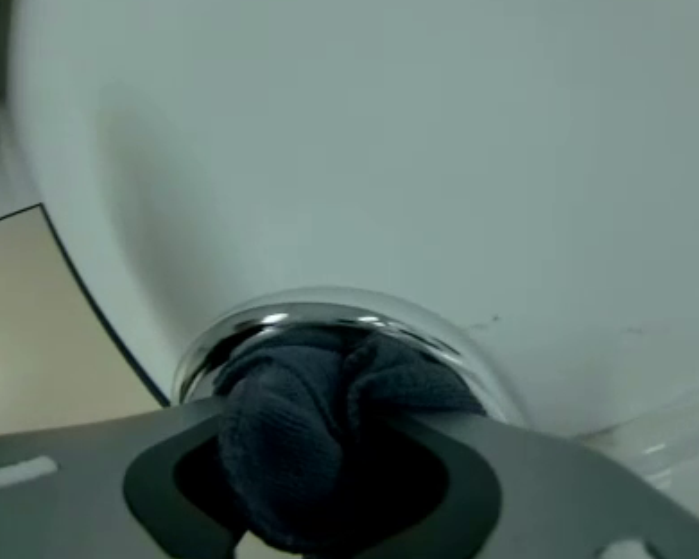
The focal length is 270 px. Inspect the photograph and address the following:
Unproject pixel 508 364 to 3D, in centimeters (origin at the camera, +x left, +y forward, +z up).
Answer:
(-10.8, 17.2, -5.9)

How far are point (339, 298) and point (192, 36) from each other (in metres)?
0.237

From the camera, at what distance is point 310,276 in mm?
205

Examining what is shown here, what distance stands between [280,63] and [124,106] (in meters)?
0.230

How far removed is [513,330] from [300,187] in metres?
0.167

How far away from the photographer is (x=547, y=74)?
0.093 meters

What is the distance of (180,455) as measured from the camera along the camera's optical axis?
5.6 cm

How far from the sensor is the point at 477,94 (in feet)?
0.361

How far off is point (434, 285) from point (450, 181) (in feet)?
0.211

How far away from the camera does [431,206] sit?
0.147 meters

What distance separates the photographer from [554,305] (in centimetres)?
14.3

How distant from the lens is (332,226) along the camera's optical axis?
17.8cm

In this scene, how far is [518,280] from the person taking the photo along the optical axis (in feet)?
0.478

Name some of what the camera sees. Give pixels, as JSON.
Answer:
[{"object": "bunched cloth", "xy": [293, 432]}]

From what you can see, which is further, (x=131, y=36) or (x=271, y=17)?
(x=131, y=36)

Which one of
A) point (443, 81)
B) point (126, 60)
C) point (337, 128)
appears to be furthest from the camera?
point (126, 60)

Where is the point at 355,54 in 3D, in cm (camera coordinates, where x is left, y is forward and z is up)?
(-0.6, 12.0, 12.1)

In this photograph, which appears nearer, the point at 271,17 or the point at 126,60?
the point at 271,17
